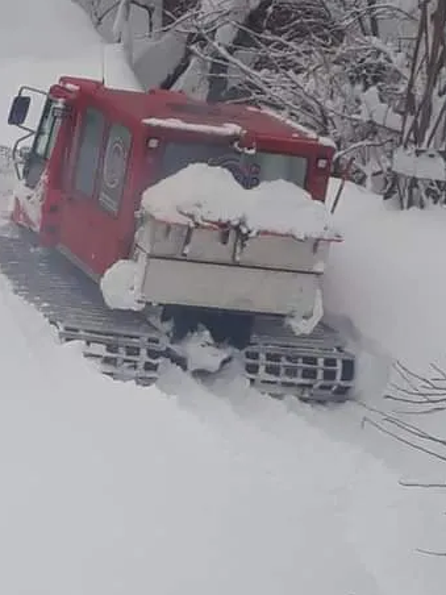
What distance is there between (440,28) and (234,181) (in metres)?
3.25

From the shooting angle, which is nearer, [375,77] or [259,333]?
[259,333]

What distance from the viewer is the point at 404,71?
618 inches

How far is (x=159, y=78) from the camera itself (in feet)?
85.6

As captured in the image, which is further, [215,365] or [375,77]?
[375,77]

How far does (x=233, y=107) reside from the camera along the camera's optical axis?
39.8 ft

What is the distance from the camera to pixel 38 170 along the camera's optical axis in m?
12.2

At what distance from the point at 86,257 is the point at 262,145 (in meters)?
1.68

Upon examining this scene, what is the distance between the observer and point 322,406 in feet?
35.2

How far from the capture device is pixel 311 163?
35.3 ft

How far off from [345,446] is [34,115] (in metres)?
10.9

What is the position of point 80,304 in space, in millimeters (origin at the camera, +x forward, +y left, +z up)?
(10784, 1094, -56)

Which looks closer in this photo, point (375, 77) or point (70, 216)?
point (70, 216)

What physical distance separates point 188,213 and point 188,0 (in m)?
18.2

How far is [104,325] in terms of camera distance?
10.3 metres

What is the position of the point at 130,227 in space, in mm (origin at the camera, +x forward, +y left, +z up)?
(10399, 683, 522)

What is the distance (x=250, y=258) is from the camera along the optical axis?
1030cm

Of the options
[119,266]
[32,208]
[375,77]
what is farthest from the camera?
[375,77]

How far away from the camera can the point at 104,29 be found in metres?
29.4

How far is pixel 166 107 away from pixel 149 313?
1.64 meters

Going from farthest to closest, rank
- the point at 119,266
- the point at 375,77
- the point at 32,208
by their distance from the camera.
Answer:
the point at 375,77 > the point at 32,208 > the point at 119,266

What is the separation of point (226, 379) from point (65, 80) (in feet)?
10.1

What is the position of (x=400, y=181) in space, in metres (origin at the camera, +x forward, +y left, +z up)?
(13.00, -1.62, 1.07)
